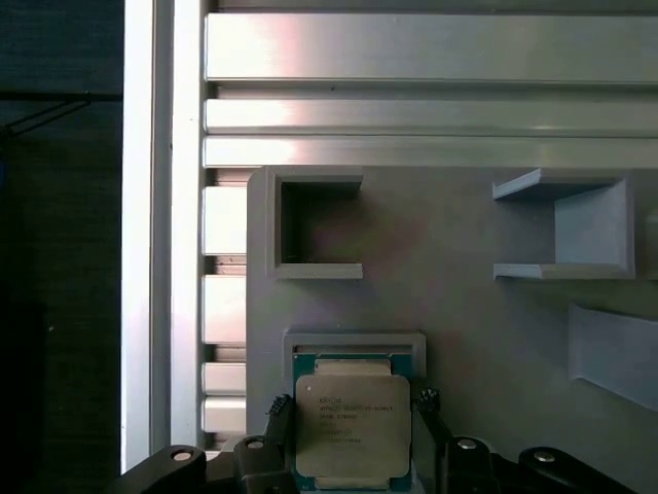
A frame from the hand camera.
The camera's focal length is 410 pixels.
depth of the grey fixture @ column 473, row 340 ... 7.0in.
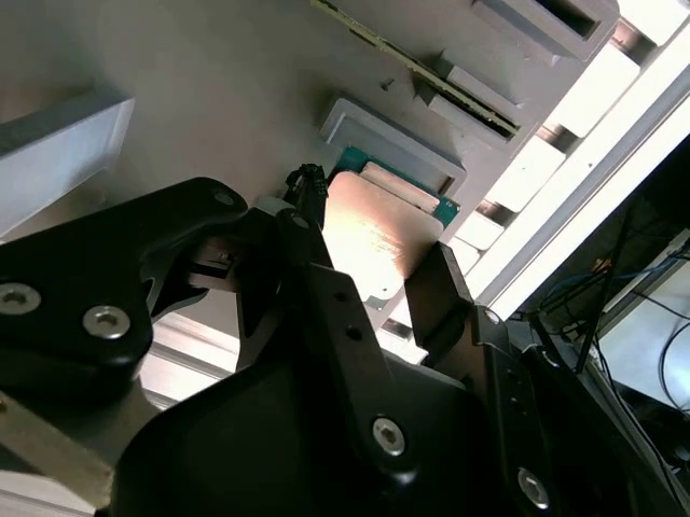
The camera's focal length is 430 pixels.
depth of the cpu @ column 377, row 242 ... 5.9in.
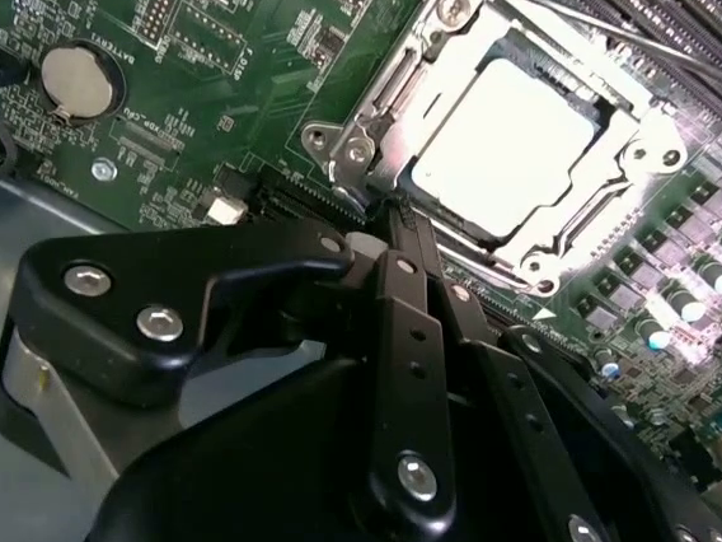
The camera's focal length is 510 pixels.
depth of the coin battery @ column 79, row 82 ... 5.6in.
